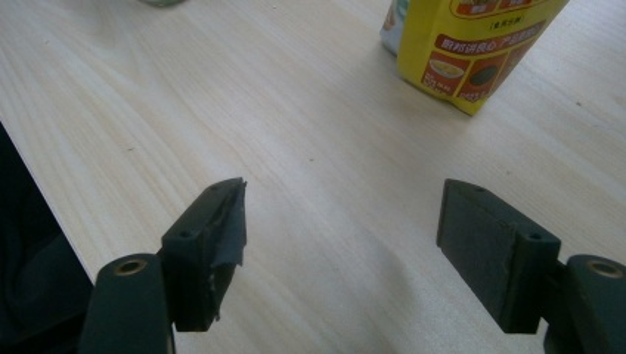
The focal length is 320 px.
Query: The spot at (x=616, y=257) or the spot at (x=508, y=227), which one's closer?
[a] the spot at (x=508, y=227) [b] the spot at (x=616, y=257)
Result: [a] the spot at (x=508, y=227)
Query: Does the camera see the spot at (x=477, y=211) at a greater distance than the spot at (x=201, y=55)?
[a] Yes [b] No
Result: [b] No
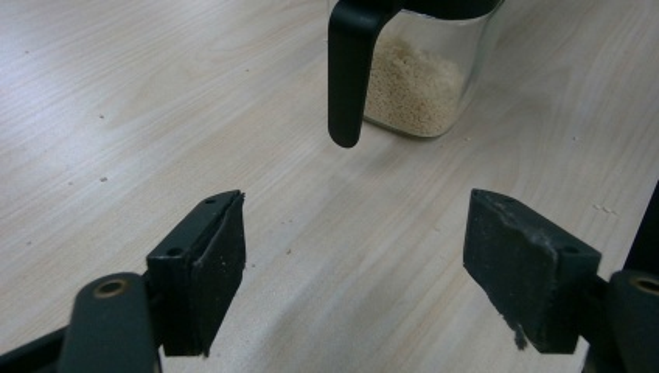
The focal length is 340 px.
Query: The spot at (x=216, y=24) or the spot at (x=398, y=187), which one's closer?
[a] the spot at (x=398, y=187) [b] the spot at (x=216, y=24)
Result: [a] the spot at (x=398, y=187)
Query: Does the camera see the spot at (x=176, y=308) at a greater distance than the spot at (x=432, y=196)?
[a] No [b] Yes
Result: [a] No
